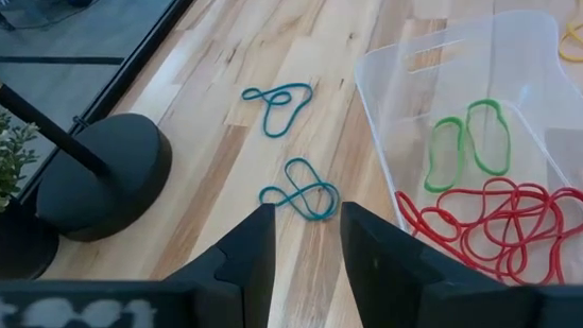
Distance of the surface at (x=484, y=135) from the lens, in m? 0.292
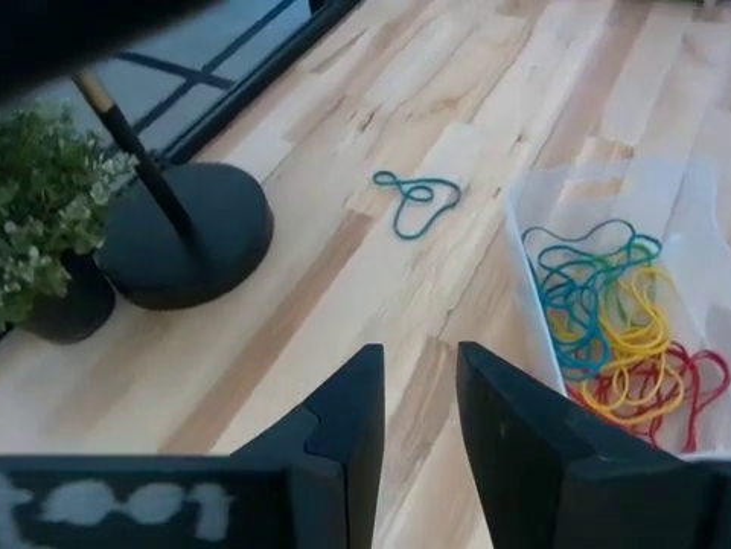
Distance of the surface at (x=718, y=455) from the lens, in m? 0.289
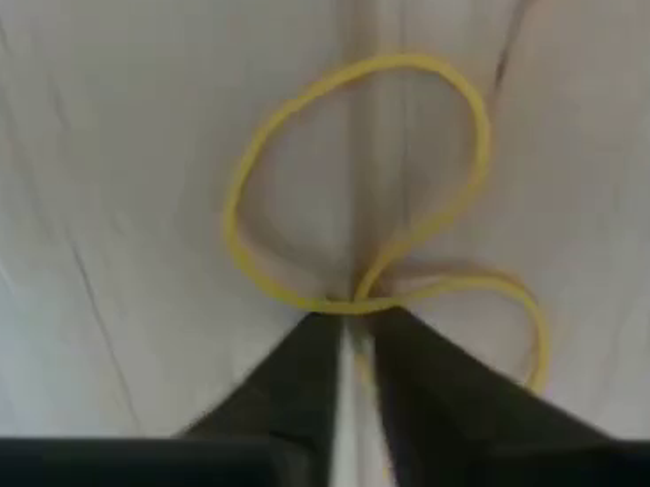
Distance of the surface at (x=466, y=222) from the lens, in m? 0.088
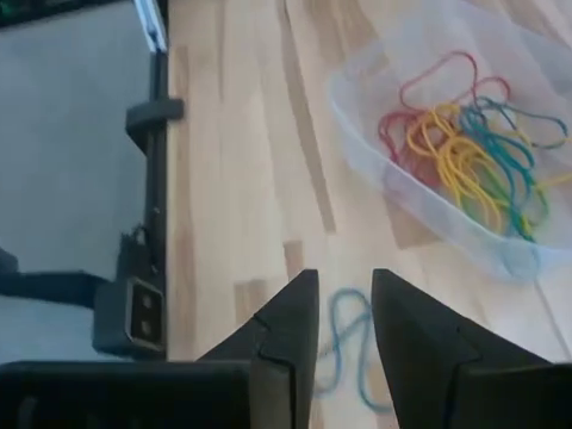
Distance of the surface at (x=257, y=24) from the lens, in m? 0.445
